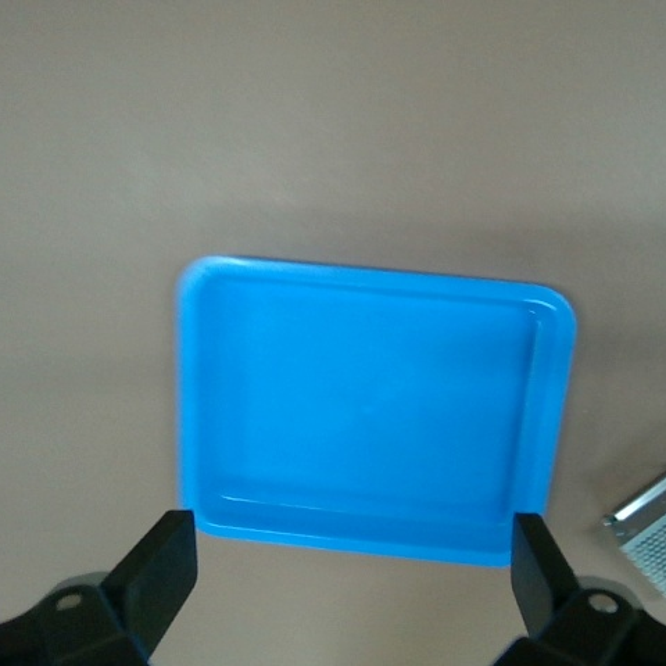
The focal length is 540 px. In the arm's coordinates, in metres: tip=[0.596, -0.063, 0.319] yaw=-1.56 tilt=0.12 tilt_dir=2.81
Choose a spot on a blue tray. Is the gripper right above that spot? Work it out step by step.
Blue tray: at (369, 410)
Going straight down, the gripper lands at: (389, 337)
Error right in the image: about -0.020 m
Error up in the image: about -0.069 m
Image right, in the arm's axes = (cos(yaw), sin(yaw)) = (cos(-1.56), sin(-1.56)) = (0.011, -1.000)
Image up, in the arm's axes = (-sin(yaw), cos(yaw)) = (1.000, 0.011)
Move = error right * image right + error up * image up = -0.020 * (0.011, -1.000) + (-0.069) * (1.000, 0.011) = (-0.069, 0.019) m
Target = tip + move = (0.596, -0.063) + (-0.069, 0.019) = (0.527, -0.044) m
Length of the move = sqrt((-0.069)^2 + 0.019^2) = 0.072 m
Lined up (within 0.02 m)? 0.072 >= 0.02, so no
